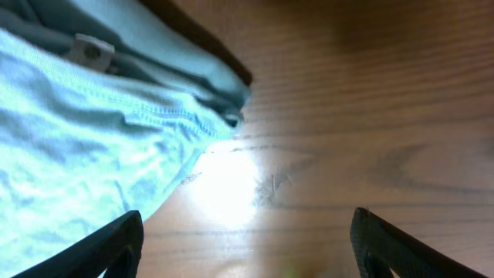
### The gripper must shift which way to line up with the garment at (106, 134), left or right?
left

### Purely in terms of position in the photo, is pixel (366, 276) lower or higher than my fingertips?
lower

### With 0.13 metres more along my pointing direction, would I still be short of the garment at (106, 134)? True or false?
false

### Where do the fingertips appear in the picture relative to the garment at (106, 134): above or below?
below

